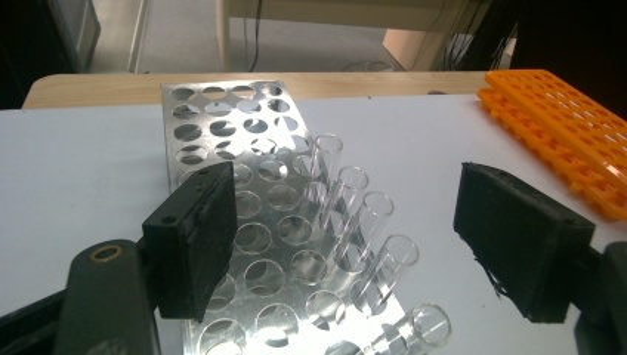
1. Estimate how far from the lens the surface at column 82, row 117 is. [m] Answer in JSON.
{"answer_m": 0.318}
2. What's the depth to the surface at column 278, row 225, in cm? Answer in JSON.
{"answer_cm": 17.9}
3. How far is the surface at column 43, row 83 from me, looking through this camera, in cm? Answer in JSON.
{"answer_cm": 37.6}
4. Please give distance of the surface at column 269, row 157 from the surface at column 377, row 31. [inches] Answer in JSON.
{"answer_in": 98.8}
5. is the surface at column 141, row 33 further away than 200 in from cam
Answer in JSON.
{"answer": false}
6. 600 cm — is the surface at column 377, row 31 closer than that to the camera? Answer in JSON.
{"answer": true}
